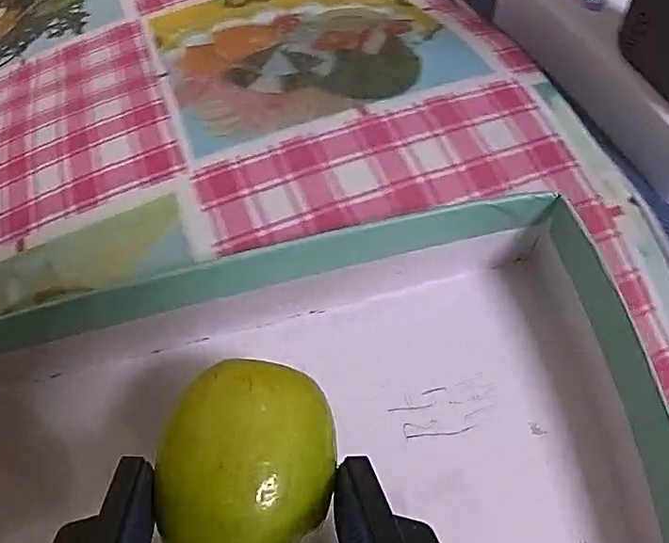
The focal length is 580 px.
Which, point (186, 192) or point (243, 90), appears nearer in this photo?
point (186, 192)

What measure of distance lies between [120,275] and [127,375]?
32 millimetres

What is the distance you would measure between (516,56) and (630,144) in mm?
53

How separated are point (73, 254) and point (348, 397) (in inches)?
3.76

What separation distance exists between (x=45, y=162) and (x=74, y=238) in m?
0.041

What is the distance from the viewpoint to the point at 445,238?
0.154 meters

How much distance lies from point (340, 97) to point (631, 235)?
0.107 metres

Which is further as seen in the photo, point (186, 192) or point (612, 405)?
point (186, 192)

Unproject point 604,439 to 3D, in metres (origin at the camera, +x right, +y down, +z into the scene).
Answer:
(0.074, 0.043, 0.140)

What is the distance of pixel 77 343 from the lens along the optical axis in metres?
0.145

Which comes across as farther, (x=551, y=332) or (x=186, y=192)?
(x=186, y=192)

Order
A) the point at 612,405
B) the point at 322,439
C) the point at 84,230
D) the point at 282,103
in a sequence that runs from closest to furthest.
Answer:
the point at 322,439, the point at 612,405, the point at 84,230, the point at 282,103

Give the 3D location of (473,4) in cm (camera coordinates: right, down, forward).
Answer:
(6.7, -12.1, 23.9)

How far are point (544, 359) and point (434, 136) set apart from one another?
7.9cm

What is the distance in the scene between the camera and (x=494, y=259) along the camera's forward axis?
0.163m

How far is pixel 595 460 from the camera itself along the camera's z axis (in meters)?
0.137

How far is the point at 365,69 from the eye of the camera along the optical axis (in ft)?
0.660

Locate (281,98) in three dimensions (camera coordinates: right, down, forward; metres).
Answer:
(-0.017, -0.061, 0.195)

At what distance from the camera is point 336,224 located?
17.0 centimetres

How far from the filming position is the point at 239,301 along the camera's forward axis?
0.150m

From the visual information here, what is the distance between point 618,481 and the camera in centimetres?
13.4

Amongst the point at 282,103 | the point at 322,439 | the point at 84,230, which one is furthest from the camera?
the point at 282,103

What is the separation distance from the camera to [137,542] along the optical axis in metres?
0.090
